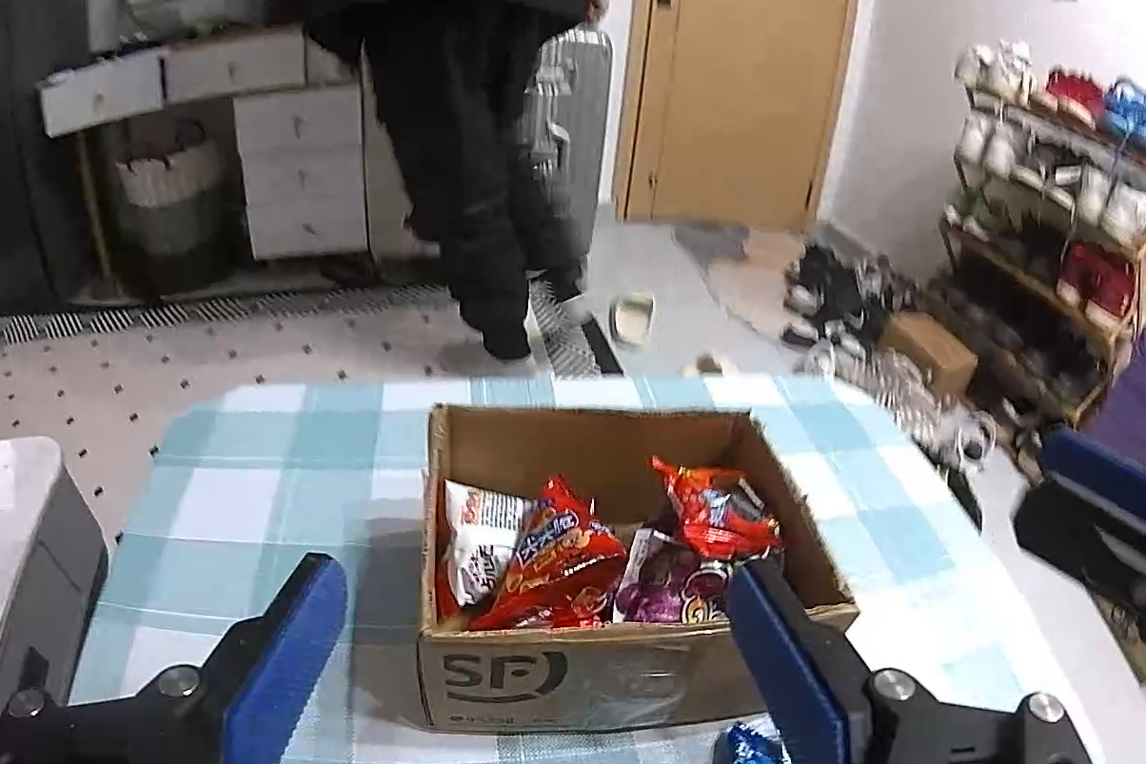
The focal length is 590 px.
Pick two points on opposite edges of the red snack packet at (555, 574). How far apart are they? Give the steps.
Real size ≈ 5.6 cm
Edge pixels: (515, 552), (607, 602)
Apparent size = √((607 - 515)² + (602 - 552)²) = 105 px
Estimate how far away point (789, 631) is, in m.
0.093
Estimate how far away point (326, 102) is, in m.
1.318
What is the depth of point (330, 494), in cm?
41.3
